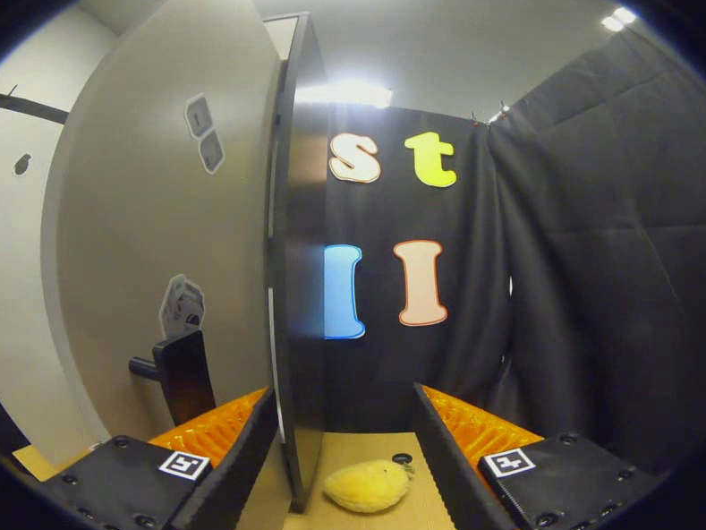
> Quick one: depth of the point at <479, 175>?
40.8 in
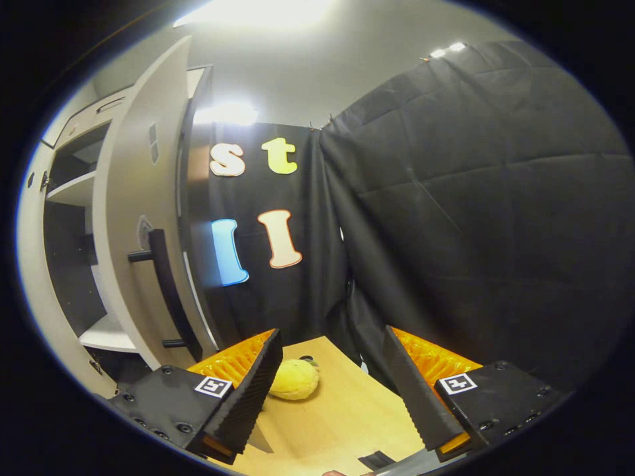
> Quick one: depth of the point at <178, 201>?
11.5 in
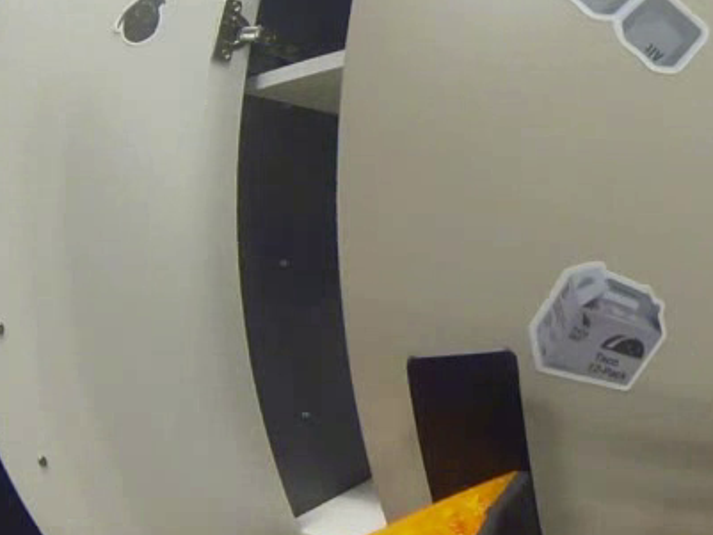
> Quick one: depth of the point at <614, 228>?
8.3 in
